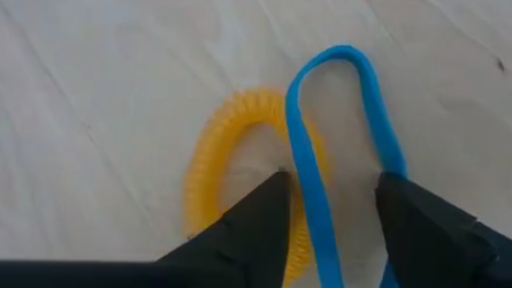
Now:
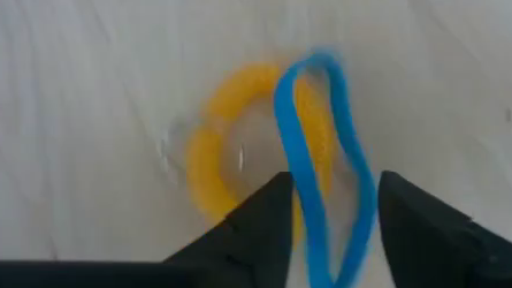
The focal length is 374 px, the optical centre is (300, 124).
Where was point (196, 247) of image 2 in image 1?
on the gripper
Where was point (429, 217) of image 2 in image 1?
on the gripper
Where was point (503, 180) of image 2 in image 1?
out of view
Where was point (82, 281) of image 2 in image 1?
on the gripper
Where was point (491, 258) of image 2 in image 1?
on the gripper
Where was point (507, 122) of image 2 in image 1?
out of view
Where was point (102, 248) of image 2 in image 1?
out of view
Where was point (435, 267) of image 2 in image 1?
on the gripper
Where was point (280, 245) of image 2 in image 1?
on the gripper
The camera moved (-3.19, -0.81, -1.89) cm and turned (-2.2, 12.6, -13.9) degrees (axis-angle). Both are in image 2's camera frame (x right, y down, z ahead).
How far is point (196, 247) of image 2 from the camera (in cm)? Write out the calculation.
Same point in image 1: it moves with the camera, so can't triangulate
Depth by eye ~ 6.3 cm
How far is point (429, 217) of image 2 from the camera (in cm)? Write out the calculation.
Same point in image 1: it moves with the camera, so can't triangulate
Depth by eye ~ 7.6 cm
